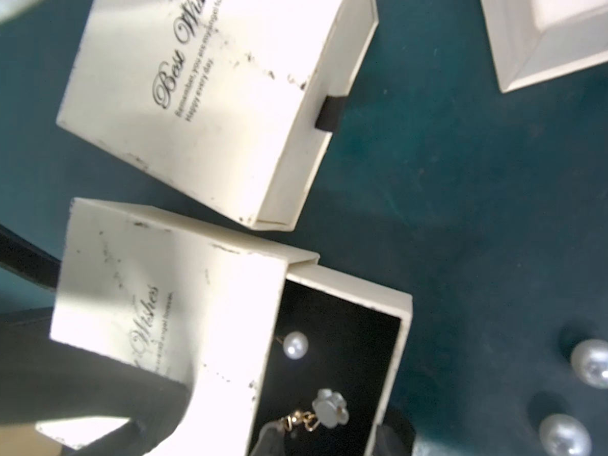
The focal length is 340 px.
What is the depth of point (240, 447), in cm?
10.3
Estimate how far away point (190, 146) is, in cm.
10.5
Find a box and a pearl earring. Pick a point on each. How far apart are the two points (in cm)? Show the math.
Box: at (220, 43), depth ≈ 10.2 cm
Pearl earring: at (598, 359), depth ≈ 10.5 cm
Offset across the image ≈ 14.5 cm
Depth offset = 10.5 − 10.2 = 0.3 cm
Distance = √(offset across the image² + depth offset²) = √(14.5² + 0.3²) = 14.5 cm
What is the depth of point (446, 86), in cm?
12.1
